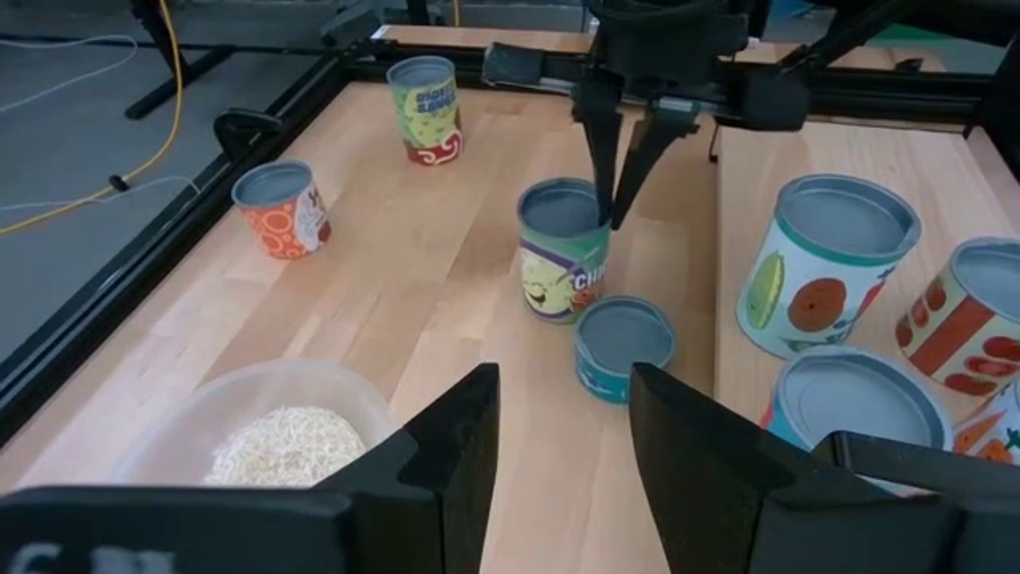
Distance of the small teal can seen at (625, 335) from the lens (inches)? About 13.3 inches.
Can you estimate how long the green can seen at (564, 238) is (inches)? It comes to about 4.1 inches.
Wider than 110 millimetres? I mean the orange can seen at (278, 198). no
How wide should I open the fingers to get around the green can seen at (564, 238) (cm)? Around 6.0 centimetres, I'd say.
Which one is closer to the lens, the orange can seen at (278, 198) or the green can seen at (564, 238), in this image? Pretty sure it's the green can.
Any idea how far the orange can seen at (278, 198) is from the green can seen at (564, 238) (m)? approx 0.251 metres
